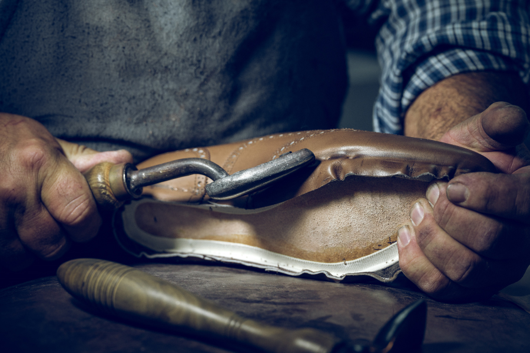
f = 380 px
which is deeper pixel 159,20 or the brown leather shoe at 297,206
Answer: Pixel 159,20.
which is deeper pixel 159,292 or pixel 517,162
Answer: Pixel 517,162.
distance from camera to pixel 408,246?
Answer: ~9.3 inches.
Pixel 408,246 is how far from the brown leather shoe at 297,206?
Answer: ~3.2 inches.
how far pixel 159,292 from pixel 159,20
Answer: ~9.3 inches.
